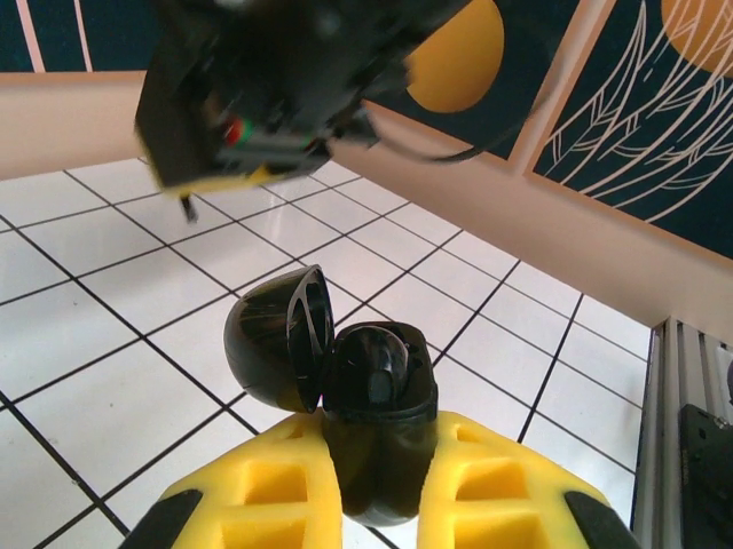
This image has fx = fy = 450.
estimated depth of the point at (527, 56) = 647 millimetres
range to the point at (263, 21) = 158 millimetres
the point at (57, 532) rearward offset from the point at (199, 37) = 97 millimetres
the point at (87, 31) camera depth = 516 millimetres
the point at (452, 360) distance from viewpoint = 459 millimetres
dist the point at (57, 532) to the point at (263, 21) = 288 millimetres
